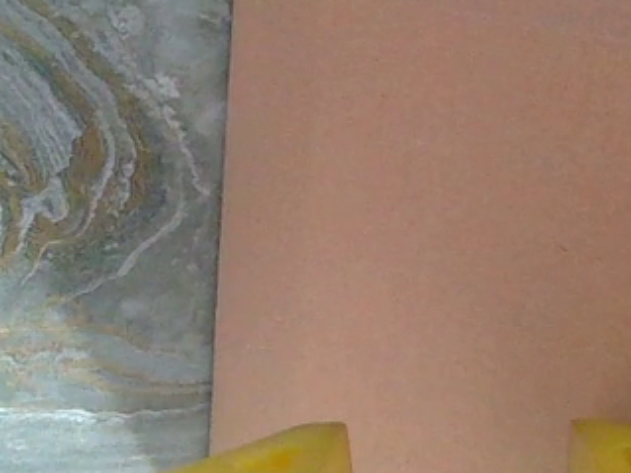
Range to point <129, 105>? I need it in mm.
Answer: roughly 162 mm
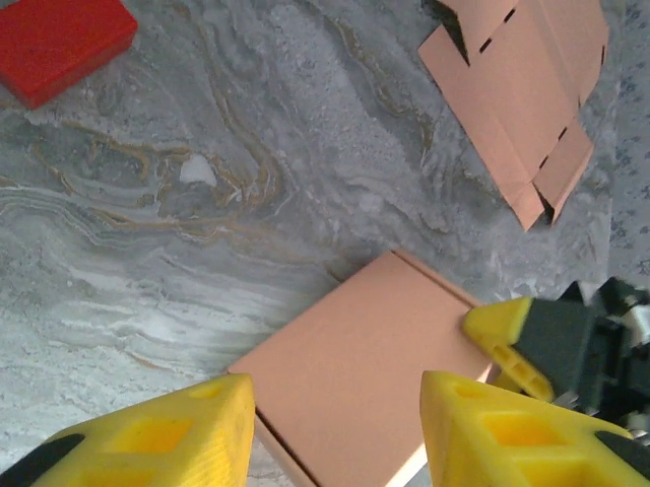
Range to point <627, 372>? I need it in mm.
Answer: roughly 200 mm
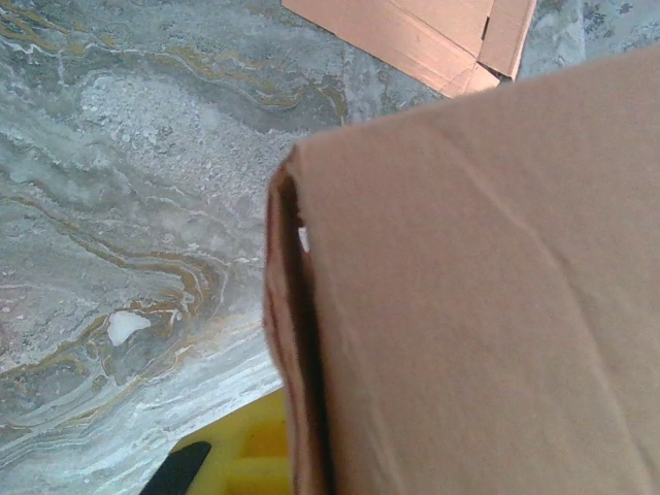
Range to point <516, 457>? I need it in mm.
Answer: roughly 47 mm
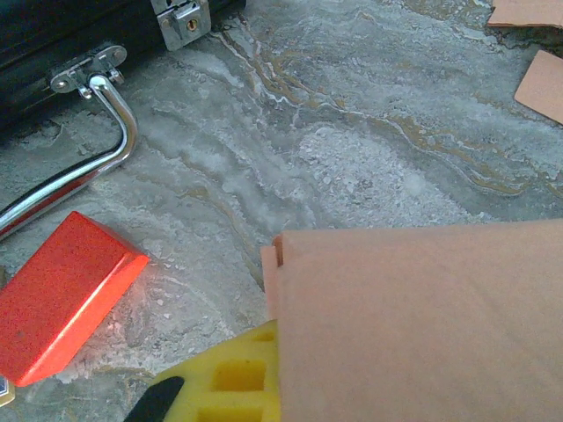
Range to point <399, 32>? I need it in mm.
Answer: roughly 208 mm
